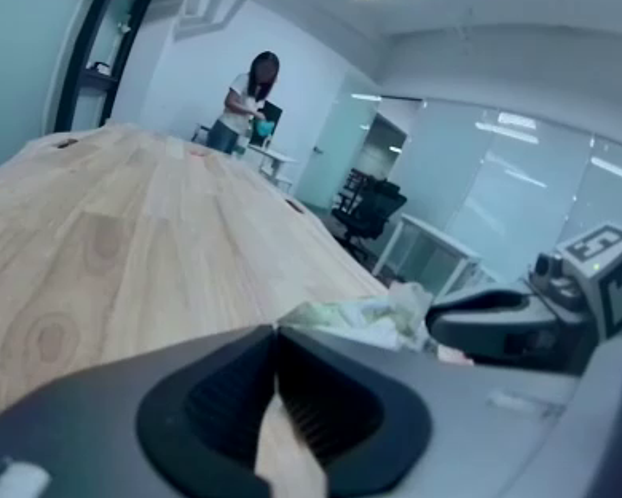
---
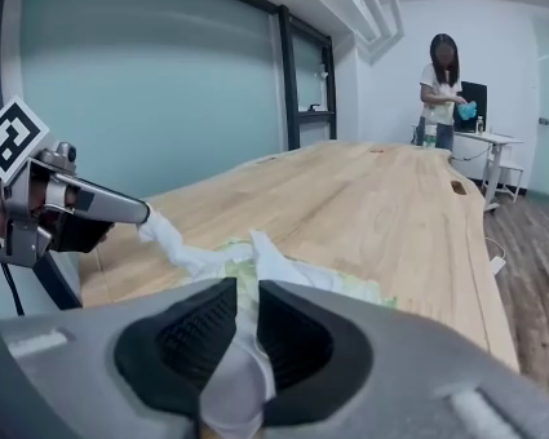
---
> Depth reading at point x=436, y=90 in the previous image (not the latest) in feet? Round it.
I'd say 10 ft.
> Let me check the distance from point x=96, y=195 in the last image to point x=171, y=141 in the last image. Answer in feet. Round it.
Roughly 3 ft.
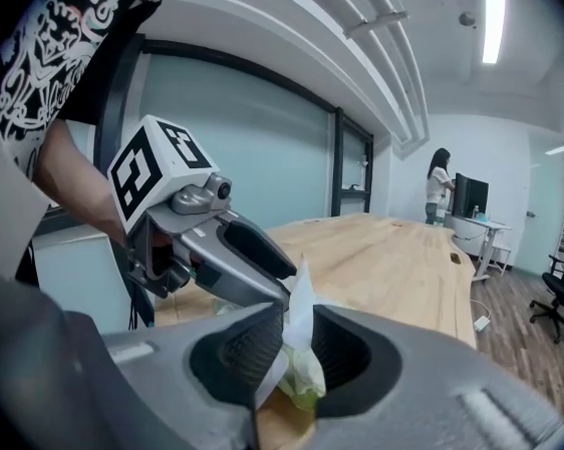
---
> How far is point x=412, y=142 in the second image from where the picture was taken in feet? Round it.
The camera is 7 ft from point x=412, y=142 in the second image.
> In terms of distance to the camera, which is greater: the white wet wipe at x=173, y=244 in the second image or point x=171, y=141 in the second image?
My answer is point x=171, y=141 in the second image.
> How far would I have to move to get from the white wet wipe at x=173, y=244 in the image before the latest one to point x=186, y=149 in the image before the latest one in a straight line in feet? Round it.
approx 3 ft
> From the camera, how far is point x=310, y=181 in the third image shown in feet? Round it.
Its depth is about 4 ft.
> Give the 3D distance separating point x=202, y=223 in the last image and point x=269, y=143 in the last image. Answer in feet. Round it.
It comes to 4 ft.
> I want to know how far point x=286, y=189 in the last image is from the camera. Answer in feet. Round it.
Estimated at 4 ft.
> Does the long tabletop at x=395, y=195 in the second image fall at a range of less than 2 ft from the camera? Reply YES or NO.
YES.
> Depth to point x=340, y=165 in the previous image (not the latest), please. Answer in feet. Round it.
It's about 2 ft away.
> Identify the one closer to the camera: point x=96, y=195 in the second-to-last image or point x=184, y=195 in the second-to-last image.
The closer one is point x=96, y=195 in the second-to-last image.
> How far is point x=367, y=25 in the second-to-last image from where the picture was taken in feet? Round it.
Looks like 5 ft.
